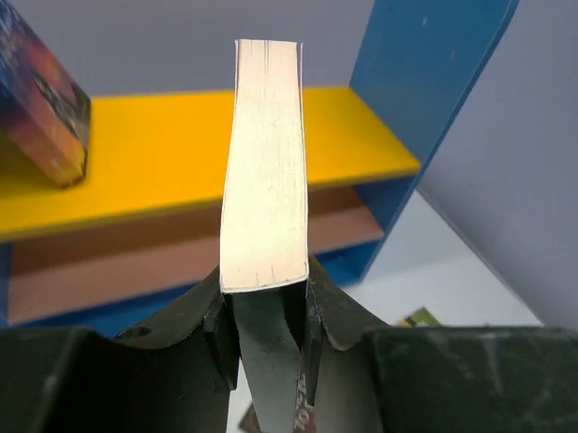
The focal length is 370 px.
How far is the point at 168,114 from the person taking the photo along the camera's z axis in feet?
1.449

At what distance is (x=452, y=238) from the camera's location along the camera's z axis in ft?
2.586

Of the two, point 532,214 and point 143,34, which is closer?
point 143,34

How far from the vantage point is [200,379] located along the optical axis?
7.2 centimetres

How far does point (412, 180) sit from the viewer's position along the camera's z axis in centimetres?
48.1

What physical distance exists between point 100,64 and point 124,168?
0.285m

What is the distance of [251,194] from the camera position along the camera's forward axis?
11.5 cm

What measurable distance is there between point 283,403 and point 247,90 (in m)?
0.139

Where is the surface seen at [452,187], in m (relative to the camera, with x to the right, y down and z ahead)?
(0.371, -0.066, 0.833)

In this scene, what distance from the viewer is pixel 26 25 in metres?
0.354

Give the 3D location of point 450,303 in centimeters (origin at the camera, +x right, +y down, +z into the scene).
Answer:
(29.4, 15.9, 66.6)

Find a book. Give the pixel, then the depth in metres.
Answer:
[264,168], 0.120 metres

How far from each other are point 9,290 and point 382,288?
1.796 ft

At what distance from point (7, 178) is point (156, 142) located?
5.54 inches

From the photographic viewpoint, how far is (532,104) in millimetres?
641

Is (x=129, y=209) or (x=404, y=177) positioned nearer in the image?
(x=129, y=209)

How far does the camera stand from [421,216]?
819 mm

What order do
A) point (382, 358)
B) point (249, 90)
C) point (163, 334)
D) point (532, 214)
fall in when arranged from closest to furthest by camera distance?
point (382, 358), point (163, 334), point (249, 90), point (532, 214)

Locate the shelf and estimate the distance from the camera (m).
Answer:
[154,155], 0.387 m
